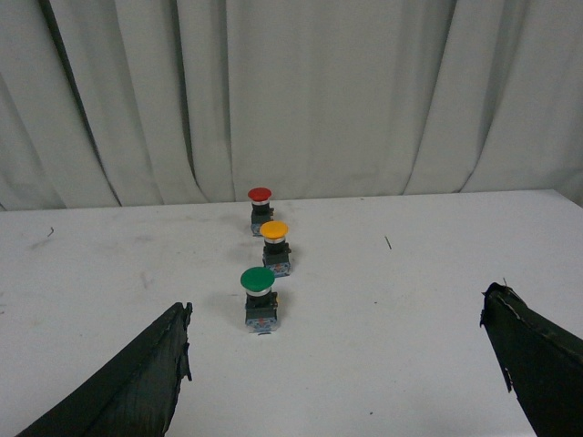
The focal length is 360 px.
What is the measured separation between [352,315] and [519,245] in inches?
12.50

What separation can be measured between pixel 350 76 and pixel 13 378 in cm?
59.2

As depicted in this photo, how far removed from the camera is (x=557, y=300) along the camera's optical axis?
0.463 m

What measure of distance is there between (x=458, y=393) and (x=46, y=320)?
495 mm

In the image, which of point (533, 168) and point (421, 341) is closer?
point (421, 341)

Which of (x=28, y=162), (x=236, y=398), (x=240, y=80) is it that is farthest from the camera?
(x=28, y=162)

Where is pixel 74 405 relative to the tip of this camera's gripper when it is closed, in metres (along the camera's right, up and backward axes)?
(-0.047, -0.010, 0.036)

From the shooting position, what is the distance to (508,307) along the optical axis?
0.089 meters

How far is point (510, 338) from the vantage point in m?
0.089

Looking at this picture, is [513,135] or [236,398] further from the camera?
[513,135]

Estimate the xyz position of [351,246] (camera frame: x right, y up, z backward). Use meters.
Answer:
(0.093, -0.037, -0.579)

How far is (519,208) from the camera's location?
667mm

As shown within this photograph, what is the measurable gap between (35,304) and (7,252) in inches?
6.82

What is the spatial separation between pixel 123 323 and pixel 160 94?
0.353 metres

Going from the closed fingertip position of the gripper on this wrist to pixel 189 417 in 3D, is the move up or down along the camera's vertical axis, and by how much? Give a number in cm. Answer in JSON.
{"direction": "down", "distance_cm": 16.5}

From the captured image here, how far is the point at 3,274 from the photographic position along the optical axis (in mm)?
545

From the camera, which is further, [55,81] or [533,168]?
[533,168]

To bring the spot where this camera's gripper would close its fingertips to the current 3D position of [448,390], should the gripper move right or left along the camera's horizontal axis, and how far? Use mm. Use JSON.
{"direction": "right", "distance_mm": 149}

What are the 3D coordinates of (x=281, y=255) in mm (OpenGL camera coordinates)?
(-15, -45, -504)

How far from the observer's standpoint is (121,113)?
0.600 m

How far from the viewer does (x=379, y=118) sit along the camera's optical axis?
2.028ft

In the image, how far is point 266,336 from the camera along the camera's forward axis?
1.401ft

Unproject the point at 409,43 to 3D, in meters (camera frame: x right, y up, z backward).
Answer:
(0.178, 0.275, -0.550)

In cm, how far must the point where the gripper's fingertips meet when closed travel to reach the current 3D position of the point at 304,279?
41.9

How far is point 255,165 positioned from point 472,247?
0.392 meters

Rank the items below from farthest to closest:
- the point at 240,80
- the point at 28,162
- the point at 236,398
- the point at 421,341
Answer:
the point at 28,162
the point at 240,80
the point at 421,341
the point at 236,398

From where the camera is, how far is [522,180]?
70.2 centimetres
